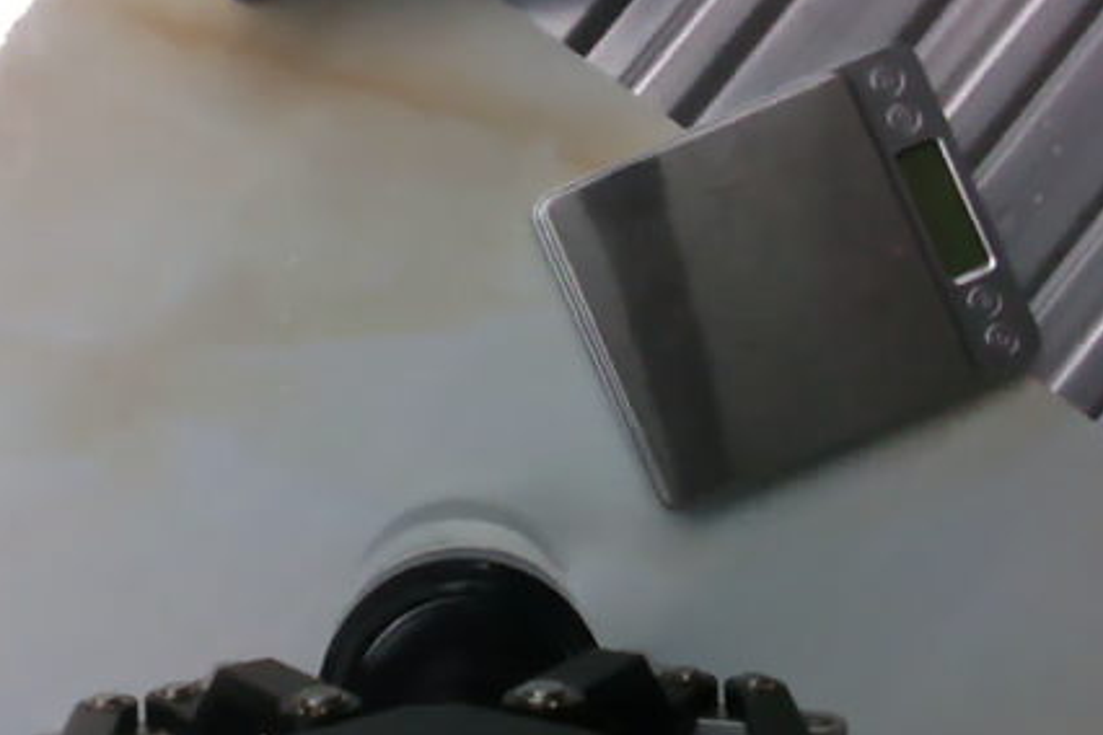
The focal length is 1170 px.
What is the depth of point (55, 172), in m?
0.363
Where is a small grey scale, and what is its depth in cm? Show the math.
Position in the image: (783, 265)
Opposite edges: (597, 368), (976, 202)
Apparent size = √((976 - 597)² + (368 - 202)²) = 414 px
Physical size ≈ 12.5 cm
Depth = focal length × physical size / apparent size = 1170 × 12.5 / 414 = 35.3 cm
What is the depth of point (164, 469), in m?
0.361
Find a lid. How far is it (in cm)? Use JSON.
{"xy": [451, 630], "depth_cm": 24.9}
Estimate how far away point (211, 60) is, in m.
0.364
